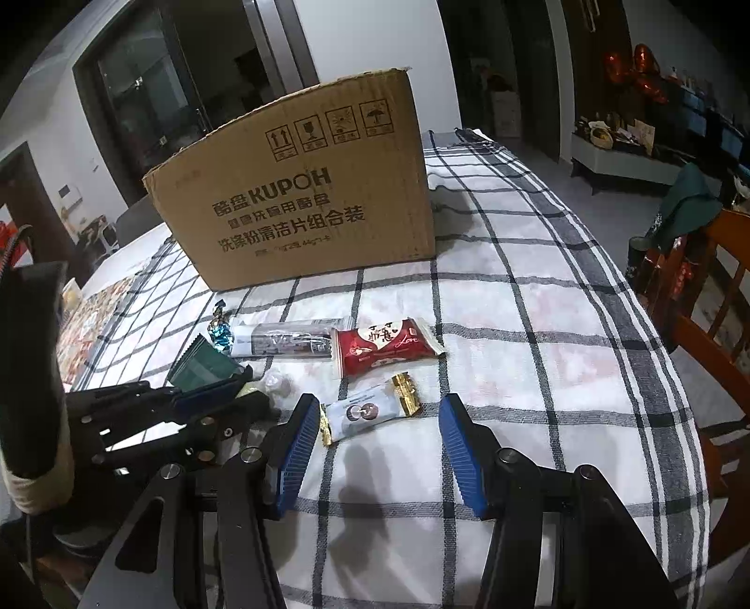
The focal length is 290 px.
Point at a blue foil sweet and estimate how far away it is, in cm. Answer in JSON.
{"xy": [220, 332], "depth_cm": 21.0}
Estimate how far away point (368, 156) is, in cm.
16.6
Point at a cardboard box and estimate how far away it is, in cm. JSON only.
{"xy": [313, 182], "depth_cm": 18.1}
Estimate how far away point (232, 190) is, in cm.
18.5
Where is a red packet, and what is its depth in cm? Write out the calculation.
Pixel: (360, 350)
Endpoints: (333, 355), (434, 337)
Size in pixels = √((434 − 333)² + (355 − 337)²) = 103 px
True size ≈ 6.3 cm
Distance from the camera = focal length × true size / size in pixels = 290 × 6.3 / 103 = 17.7 cm
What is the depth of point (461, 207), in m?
0.281
